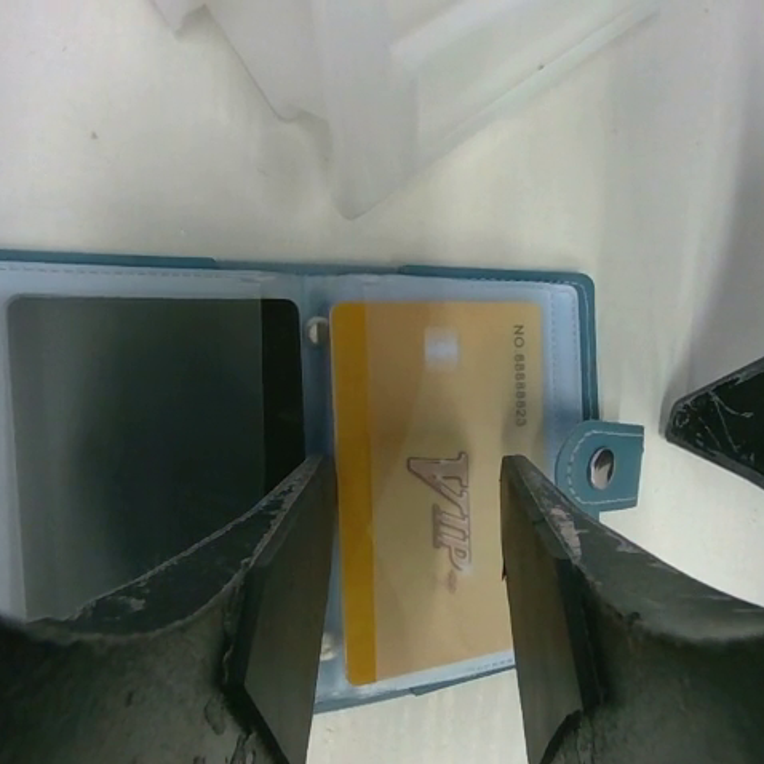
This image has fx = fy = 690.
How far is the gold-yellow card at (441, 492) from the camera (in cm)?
16.0
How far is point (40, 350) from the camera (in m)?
0.131
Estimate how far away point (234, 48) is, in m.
0.148
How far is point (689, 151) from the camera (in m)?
0.207
